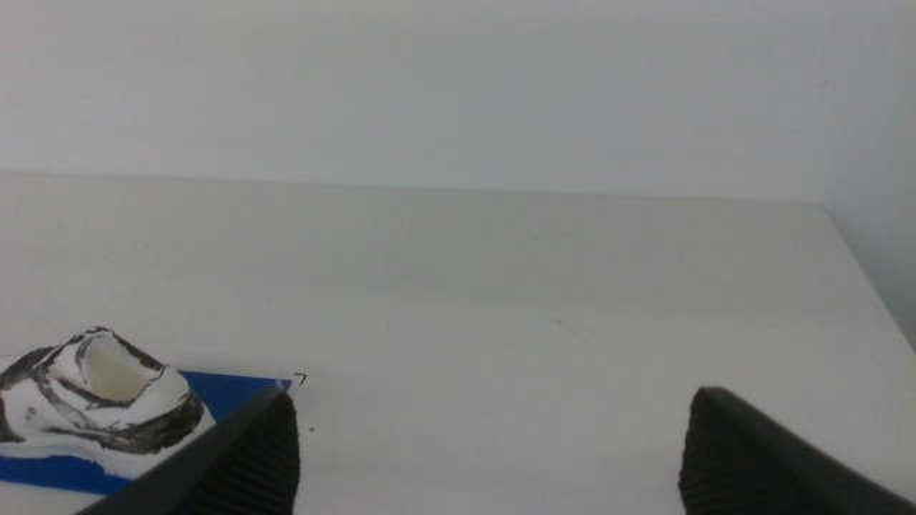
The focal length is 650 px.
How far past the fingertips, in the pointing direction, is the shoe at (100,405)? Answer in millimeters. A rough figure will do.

171

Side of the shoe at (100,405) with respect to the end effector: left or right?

left

